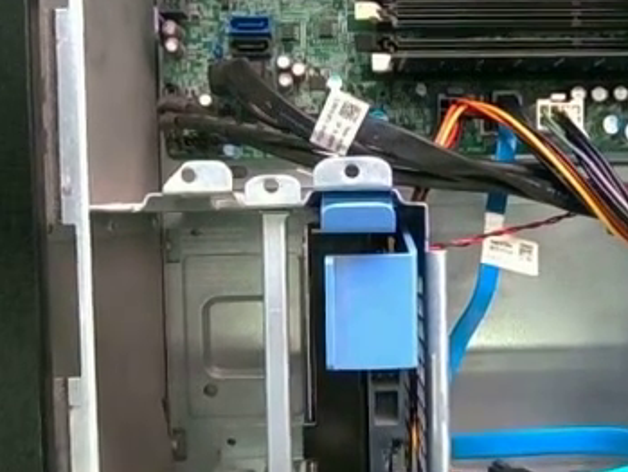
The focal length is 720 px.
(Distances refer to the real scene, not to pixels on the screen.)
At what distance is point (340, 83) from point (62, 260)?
16.8 centimetres

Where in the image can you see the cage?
(216, 190)

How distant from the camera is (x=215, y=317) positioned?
31.7 centimetres

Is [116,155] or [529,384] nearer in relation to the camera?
[116,155]

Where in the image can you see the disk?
[369, 314]

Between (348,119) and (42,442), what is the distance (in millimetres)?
130

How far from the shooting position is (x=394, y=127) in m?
0.229

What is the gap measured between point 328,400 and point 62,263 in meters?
0.065

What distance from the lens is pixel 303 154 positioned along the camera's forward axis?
0.795 ft

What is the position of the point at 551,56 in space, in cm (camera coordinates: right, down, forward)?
(9.0, -6.8, 26.5)

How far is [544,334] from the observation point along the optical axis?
1.035ft

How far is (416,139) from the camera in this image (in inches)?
9.01

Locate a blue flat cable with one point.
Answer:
(565, 449)

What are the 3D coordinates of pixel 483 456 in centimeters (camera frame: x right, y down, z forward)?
(5.1, 6.7, 21.3)

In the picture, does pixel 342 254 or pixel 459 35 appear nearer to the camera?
pixel 342 254

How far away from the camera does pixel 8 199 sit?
14.5 cm

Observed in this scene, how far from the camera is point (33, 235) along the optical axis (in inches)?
5.71

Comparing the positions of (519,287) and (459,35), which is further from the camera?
(519,287)

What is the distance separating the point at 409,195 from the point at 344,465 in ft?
0.371

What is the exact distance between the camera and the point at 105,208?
160mm
